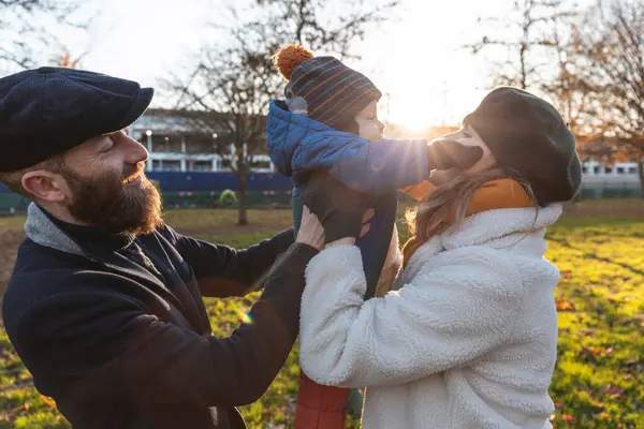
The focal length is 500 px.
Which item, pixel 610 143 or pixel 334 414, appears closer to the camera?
pixel 334 414

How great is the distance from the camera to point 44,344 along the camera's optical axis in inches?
54.0

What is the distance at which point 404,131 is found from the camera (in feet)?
8.59

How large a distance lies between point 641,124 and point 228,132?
1418 centimetres

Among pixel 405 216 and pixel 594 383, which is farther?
pixel 594 383

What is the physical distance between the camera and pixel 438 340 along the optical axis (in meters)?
1.40

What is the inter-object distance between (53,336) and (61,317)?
56 mm

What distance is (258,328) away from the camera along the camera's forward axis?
4.77 ft

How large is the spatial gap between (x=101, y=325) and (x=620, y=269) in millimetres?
11081

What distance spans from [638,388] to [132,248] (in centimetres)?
481

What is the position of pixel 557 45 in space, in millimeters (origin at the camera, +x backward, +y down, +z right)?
(-19500, -6595, 9191)

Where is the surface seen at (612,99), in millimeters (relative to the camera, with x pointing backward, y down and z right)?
(-16688, -3852, 9693)

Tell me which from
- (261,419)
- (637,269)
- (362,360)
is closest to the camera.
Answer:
(362,360)

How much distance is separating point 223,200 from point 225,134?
11676 mm

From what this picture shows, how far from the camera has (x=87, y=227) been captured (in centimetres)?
159

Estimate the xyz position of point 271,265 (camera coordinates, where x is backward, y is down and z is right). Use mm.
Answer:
(-2301, 235, -235)

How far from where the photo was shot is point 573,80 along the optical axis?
16812mm

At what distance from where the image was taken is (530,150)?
1.49m

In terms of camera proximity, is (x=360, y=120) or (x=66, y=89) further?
(x=360, y=120)

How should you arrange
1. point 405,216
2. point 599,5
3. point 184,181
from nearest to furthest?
1. point 405,216
2. point 599,5
3. point 184,181

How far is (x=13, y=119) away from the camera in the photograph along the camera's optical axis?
1424 mm

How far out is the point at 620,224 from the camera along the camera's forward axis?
64.5 ft

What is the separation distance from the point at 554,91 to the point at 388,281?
18.6 meters
